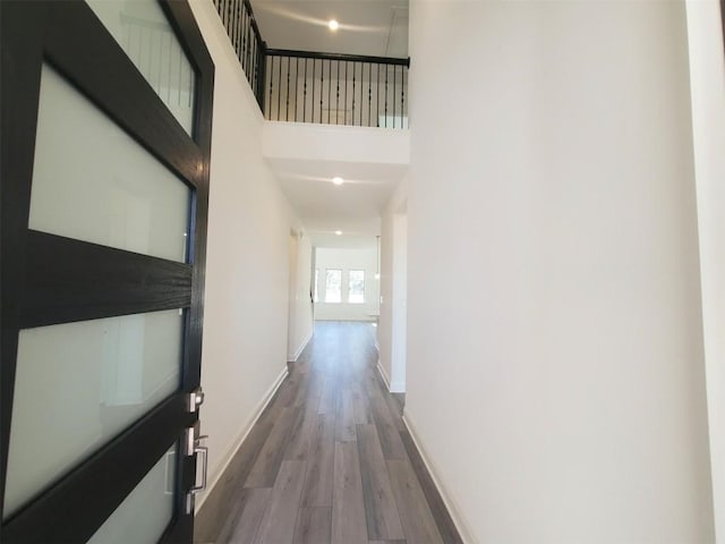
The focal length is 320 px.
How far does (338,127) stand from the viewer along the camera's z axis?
9.95 feet

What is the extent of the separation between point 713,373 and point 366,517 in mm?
1804

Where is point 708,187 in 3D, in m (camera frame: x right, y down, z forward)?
(0.58, -0.14, 0.53)

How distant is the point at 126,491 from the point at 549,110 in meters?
1.55

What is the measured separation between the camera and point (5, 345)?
16.8 inches

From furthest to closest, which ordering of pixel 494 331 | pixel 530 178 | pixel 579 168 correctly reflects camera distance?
pixel 494 331, pixel 530 178, pixel 579 168

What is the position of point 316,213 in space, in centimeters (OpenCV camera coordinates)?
(-76, -96, 522)

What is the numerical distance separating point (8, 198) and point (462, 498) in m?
2.02

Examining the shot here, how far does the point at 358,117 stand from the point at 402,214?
2.61 meters

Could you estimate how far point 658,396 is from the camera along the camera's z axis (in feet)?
2.27

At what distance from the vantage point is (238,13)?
283 centimetres

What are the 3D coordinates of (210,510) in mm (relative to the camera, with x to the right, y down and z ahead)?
(-862, 1349, 1792)

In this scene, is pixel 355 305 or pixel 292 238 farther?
pixel 355 305

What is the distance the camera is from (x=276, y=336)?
3.90 meters

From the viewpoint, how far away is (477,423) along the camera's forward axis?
1486 millimetres

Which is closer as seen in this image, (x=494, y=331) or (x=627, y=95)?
(x=627, y=95)

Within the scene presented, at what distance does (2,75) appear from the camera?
1.34 ft

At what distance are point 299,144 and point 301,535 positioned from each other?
2.96 metres

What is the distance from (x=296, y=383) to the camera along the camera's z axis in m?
4.16

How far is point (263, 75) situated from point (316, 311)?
924cm

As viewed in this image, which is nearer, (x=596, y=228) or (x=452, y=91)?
(x=596, y=228)

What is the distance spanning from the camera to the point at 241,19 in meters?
2.99

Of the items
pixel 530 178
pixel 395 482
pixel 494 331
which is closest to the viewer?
pixel 530 178
